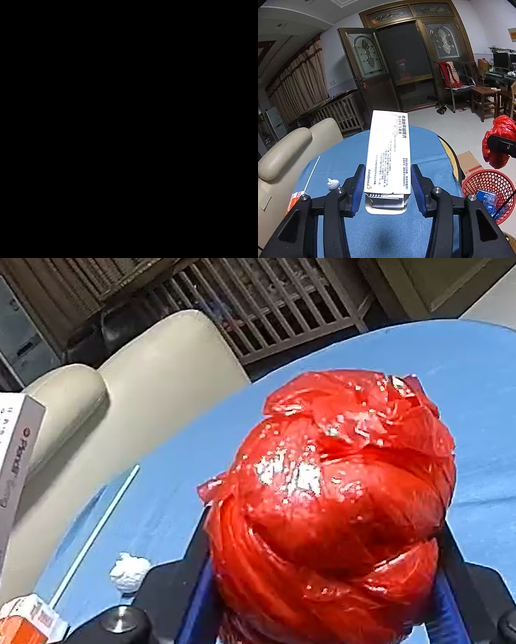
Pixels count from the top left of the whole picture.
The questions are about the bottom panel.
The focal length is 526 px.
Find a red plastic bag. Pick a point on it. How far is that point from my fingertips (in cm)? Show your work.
Where the fingertips would meet: at (321, 525), depth: about 12.9 cm
Red plastic bag: at (328, 532), depth: about 8.7 cm
Ahead = object depth - fingertip depth = 8.7 - 12.9 = -4.2 cm
Right of the fingertips: about 0.1 cm
Down from the fingertips: about -1.1 cm
Distance = sqrt(ahead^2 + right^2 + down^2) = sqrt((-4.2)^2 + 0.1^2 + (-1.1)^2) = 4.3 cm
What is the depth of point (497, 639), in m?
0.073
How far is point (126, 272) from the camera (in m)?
3.669
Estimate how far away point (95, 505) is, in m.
0.930
